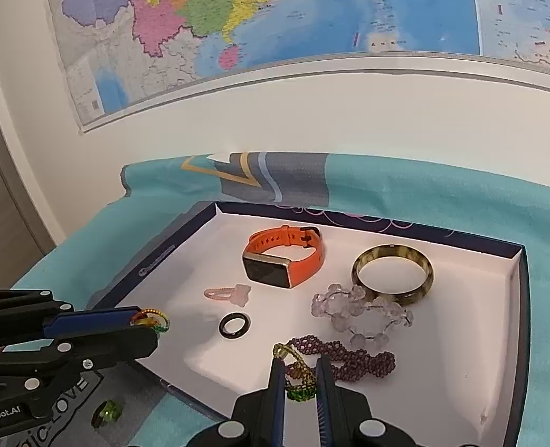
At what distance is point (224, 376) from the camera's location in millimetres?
188

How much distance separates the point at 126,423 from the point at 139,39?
1.660 feet

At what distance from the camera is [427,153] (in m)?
0.294

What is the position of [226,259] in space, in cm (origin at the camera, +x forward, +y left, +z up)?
(29.8, 4.6, -3.3)

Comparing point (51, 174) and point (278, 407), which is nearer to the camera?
point (278, 407)

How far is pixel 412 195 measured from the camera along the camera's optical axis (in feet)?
0.991

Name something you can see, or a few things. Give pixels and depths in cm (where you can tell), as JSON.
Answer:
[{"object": "purple bead bracelet", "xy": [349, 359]}, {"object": "clear bead bracelet", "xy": [362, 314]}, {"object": "orange smartwatch", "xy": [283, 258]}, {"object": "mottled bangle", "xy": [394, 272]}, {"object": "green-orange beaded ring", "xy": [151, 319]}, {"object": "pink clip", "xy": [230, 293], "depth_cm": 25.1}]

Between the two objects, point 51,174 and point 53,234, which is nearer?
point 51,174

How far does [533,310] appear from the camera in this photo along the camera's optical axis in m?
0.166

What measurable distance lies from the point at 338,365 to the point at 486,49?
0.285 meters

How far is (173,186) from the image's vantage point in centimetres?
51.5

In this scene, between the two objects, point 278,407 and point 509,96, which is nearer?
point 278,407

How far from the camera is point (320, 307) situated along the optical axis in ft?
0.699

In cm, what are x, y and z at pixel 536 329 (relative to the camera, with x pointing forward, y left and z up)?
(15.3, -17.2, -6.1)

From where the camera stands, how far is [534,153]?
0.224 m

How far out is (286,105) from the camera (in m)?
0.360

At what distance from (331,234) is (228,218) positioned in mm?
118

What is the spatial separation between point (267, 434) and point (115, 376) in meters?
0.192
